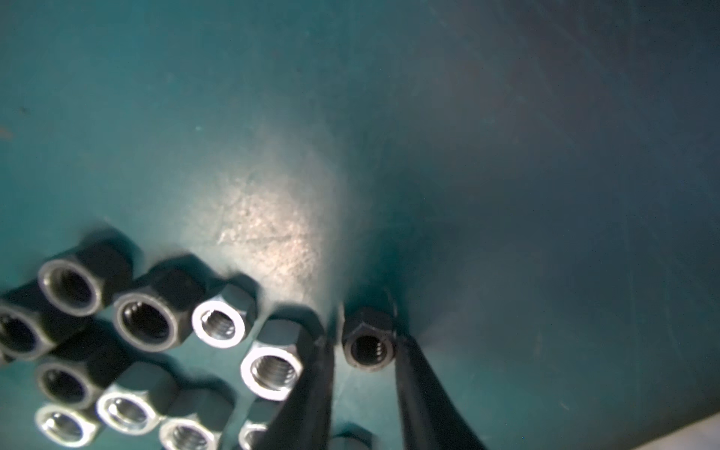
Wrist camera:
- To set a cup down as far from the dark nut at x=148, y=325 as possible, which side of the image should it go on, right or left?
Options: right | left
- right
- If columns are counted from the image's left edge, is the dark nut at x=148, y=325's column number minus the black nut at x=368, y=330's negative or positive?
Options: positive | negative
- negative
